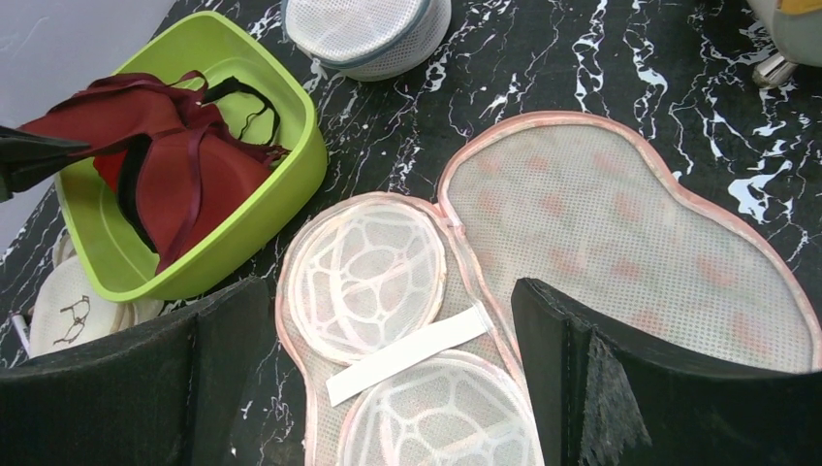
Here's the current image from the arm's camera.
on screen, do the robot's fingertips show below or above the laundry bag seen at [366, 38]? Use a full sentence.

The robot's fingertips appear below the laundry bag seen at [366, 38] in the image.

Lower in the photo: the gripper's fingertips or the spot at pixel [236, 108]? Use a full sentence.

In the photo, the gripper's fingertips appear lower than the spot at pixel [236, 108].

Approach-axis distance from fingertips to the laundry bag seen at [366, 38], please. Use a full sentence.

Measured along the approach axis, the fingertips are short of the laundry bag seen at [366, 38] by 0.320 m.

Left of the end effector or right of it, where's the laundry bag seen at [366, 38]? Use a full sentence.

With the gripper as reference, the laundry bag seen at [366, 38] sits to the left.

